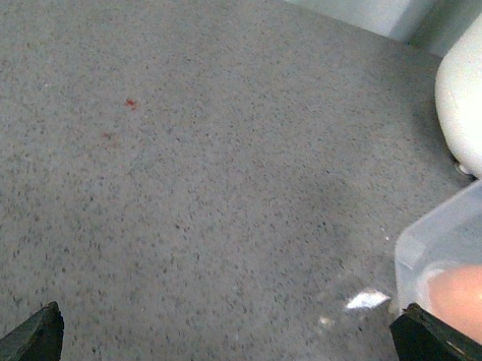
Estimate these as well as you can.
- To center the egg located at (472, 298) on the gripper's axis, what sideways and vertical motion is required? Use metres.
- The gripper should go 0.136 m right and 0.062 m down.
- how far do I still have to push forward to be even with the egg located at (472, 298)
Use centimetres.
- About 8.5 cm, forward only.
